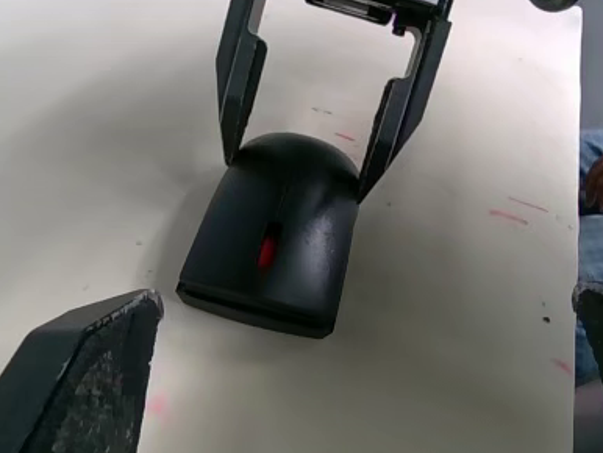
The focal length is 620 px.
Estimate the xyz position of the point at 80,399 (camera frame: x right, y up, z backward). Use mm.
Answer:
(-25, -20, -69)

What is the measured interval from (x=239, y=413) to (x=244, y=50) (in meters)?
0.14

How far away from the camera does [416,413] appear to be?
20.1 centimetres

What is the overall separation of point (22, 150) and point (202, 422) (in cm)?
16.4

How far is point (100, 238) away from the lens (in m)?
0.24

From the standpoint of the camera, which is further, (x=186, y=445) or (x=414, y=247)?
(x=414, y=247)

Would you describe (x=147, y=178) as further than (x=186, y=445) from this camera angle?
Yes

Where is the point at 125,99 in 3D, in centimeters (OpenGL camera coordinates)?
(-9.3, 6.8, -33.1)

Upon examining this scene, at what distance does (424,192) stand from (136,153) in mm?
143

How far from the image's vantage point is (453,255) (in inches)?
10.87

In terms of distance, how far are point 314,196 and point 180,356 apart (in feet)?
0.27

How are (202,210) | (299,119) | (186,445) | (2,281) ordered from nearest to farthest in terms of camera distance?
1. (186,445)
2. (2,281)
3. (202,210)
4. (299,119)

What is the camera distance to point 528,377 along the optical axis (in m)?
0.22

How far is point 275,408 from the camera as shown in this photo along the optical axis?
19.3 centimetres

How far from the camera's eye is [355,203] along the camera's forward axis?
0.848 feet

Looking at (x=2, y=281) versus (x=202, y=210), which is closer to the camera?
(x=2, y=281)

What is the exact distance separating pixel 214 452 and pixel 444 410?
0.258 ft

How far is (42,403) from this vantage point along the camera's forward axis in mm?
62

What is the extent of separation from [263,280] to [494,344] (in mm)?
94

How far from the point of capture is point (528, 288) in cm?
26.8

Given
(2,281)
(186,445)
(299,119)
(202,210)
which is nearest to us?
(186,445)

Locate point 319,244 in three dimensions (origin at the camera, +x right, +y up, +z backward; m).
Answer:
(0.007, -0.007, -0.231)

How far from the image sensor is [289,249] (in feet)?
0.74
